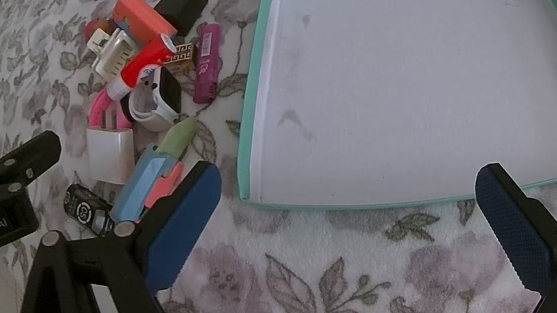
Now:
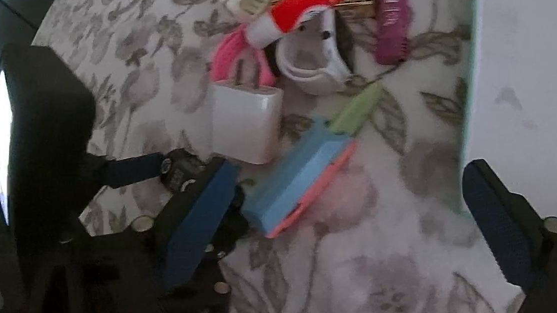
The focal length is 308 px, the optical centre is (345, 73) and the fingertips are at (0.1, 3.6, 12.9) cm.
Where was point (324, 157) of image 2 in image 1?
[152, 173]
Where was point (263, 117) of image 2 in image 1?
[119, 150]
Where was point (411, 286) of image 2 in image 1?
[236, 268]
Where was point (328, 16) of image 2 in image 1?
[157, 72]
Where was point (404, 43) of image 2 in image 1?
[211, 86]
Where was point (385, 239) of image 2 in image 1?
[211, 233]
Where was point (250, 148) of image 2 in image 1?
[115, 174]
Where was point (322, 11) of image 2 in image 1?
[153, 68]
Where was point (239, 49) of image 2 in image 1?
[107, 103]
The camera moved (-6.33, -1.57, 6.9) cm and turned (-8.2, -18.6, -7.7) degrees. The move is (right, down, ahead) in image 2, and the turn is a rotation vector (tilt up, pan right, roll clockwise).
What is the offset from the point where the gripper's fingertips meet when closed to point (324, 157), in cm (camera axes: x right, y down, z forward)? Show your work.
Same point in image 1: (152, 173)
Lens distortion: too large to triangulate
Estimated depth ≈ 14.3 cm
Right of the camera = (x − centre x) × depth / focal length = (324 − 345) × 14.3 / 308 = -1.0 cm
Down from the camera = (y − centre y) × depth / focal length = (157 − 73) × 14.3 / 308 = 3.9 cm
Offset = (right, down, depth) − fingertips = (-1.0, 3.9, 14.3) − (0.1, 3.6, 12.9) = (-1.1, 0.3, 1.4) cm
Between the fingers? maybe
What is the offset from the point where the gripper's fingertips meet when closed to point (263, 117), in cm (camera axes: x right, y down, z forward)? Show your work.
Same point in image 1: (119, 150)
Lens distortion: too large to triangulate
Estimated depth ≈ 16.5 cm
Right of the camera = (x − centre x) × depth / focal length = (263 − 345) × 16.5 / 308 = -4.4 cm
Down from the camera = (y − centre y) × depth / focal length = (117 − 73) × 16.5 / 308 = 2.4 cm
Offset = (right, down, depth) − fingertips = (-4.4, 2.4, 16.5) − (0.1, 3.6, 12.9) = (-4.5, -1.2, 3.6) cm
Between the fingers? no
